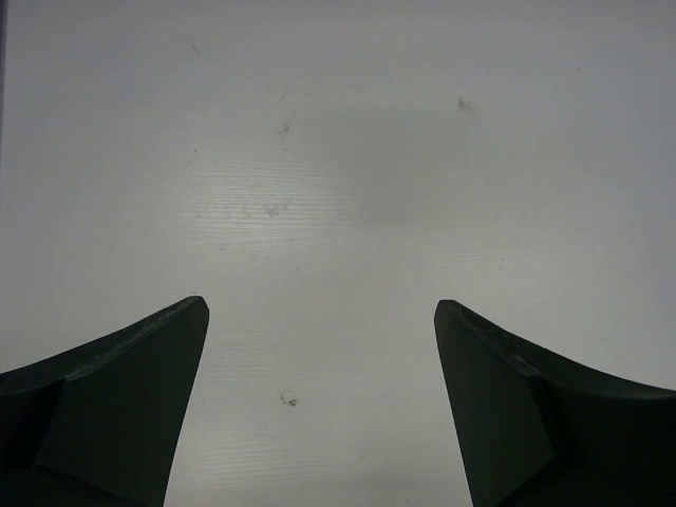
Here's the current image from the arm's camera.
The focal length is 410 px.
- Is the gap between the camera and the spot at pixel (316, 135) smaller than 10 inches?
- No
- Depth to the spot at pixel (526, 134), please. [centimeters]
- Around 43.9 centimeters
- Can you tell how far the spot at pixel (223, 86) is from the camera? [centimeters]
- Around 42.9 centimeters
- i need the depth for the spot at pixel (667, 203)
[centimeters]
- Around 43.9 centimeters
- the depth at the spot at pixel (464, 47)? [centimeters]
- Around 44.9 centimeters
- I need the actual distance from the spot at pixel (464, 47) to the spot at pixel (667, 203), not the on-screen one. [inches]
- Around 10.9 inches
